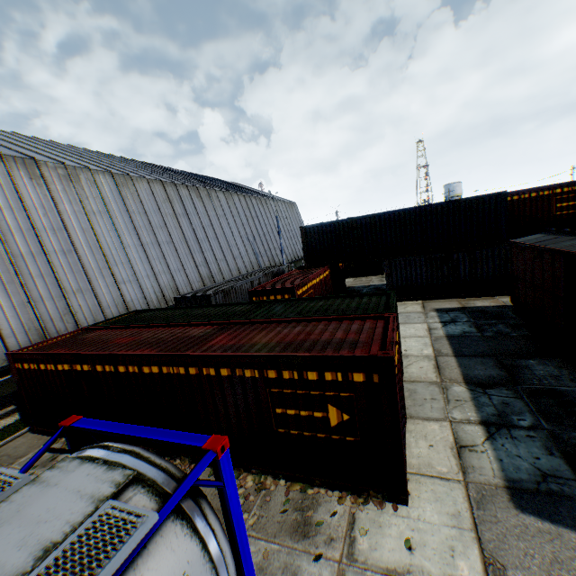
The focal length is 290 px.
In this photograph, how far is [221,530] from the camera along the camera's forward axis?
3432 mm

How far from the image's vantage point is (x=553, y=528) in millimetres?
4691

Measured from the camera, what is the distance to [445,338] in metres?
12.5

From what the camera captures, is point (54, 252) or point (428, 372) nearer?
point (428, 372)

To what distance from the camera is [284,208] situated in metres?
46.2

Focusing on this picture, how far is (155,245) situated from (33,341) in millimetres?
9612

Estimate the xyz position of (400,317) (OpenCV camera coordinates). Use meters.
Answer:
(6.31, 1.65, 16.22)

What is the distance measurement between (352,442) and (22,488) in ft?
16.3

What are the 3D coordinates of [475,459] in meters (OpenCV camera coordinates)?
(4.05, 3.70, 6.22)

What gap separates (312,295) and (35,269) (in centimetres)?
1374

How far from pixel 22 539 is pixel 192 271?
69.9 ft

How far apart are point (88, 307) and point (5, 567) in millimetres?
15278

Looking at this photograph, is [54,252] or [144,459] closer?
[144,459]

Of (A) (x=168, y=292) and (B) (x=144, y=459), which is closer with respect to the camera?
(B) (x=144, y=459)

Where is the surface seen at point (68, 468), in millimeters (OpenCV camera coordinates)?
(-2659, 2189, 3494)

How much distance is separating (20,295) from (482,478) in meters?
17.7

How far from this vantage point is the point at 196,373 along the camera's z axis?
268 inches

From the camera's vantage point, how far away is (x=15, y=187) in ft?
45.8

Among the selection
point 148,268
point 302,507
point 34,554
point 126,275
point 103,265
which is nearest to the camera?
point 34,554

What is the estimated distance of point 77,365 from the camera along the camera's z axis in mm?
8422

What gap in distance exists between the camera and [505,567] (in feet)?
14.1

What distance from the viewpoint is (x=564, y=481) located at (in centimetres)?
543

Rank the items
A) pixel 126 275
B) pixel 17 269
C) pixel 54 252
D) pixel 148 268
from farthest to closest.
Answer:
pixel 148 268 → pixel 126 275 → pixel 54 252 → pixel 17 269
